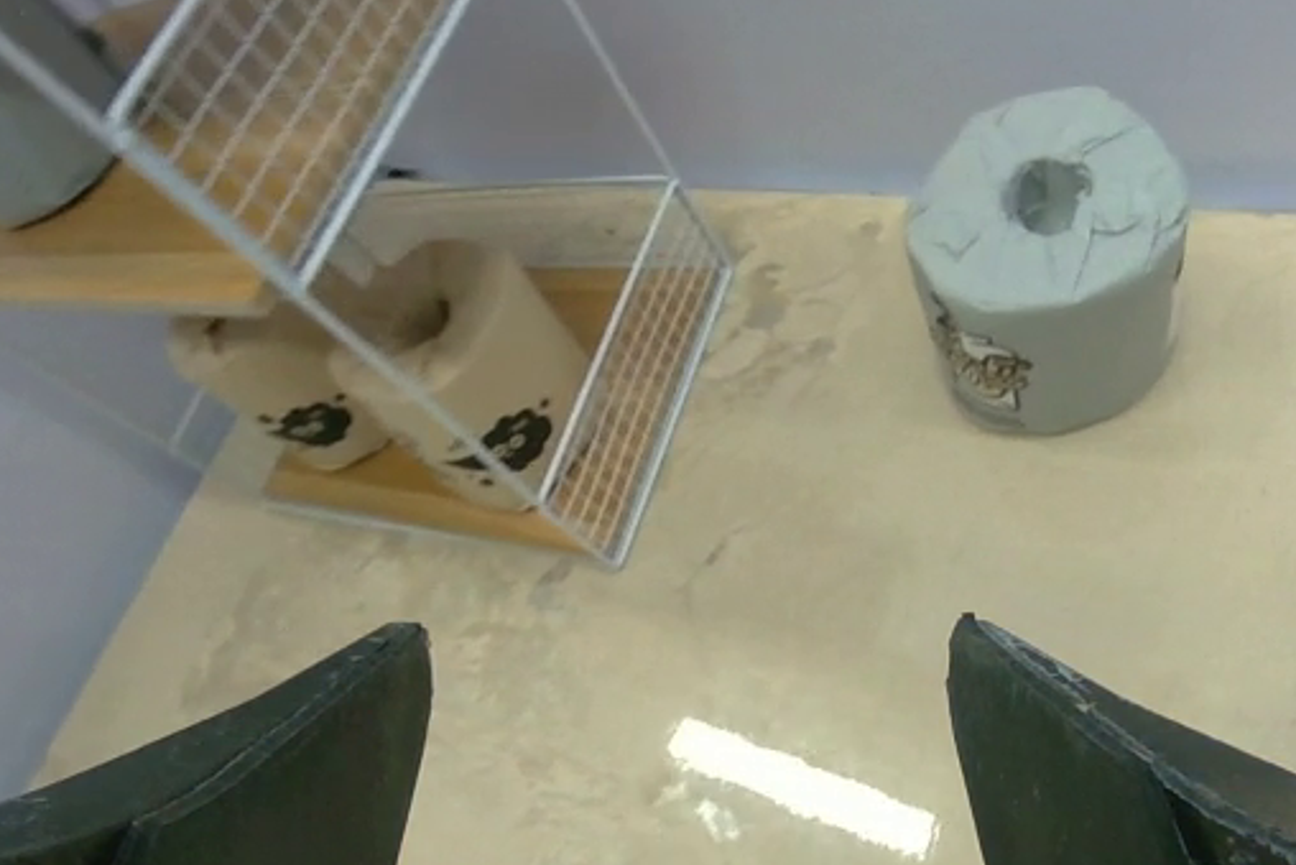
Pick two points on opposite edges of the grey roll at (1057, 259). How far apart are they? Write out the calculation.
Physical span ≈ 14.3 cm
Opposite edges: (1017, 98), (1098, 420)
Span in the image = √((1098 − 1017)² + (420 − 98)²) = 332 px
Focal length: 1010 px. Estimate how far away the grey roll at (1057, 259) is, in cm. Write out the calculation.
Distance from the camera = focal length × physical span ÷ span in the image = 1010 × 14.3 ÷ 332 = 43.5 cm
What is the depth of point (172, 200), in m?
0.397
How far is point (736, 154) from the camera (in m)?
0.618
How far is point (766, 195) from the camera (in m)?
0.616
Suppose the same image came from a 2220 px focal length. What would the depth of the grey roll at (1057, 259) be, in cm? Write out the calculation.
Distance from the camera = focal length × physical span ÷ span in the image = 2220 × 14.3 ÷ 332 = 95.6 cm
